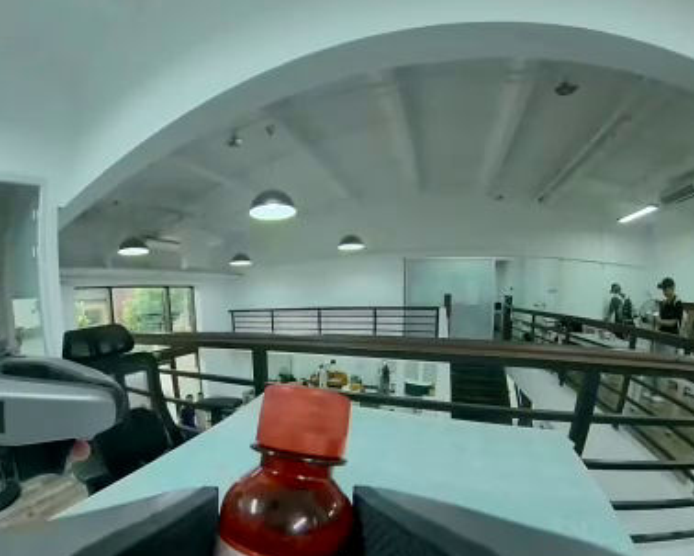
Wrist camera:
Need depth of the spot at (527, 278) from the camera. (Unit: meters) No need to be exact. I'd say 6.41m.
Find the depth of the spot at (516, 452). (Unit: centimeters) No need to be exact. The camera is 61cm from the spot at (516, 452).
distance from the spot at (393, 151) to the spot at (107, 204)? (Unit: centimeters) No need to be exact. approx 534cm
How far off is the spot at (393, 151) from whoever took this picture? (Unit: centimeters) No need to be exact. I'd say 492cm.
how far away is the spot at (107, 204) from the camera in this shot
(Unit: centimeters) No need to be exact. Looks like 419cm.
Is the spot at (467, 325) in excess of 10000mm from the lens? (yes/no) no
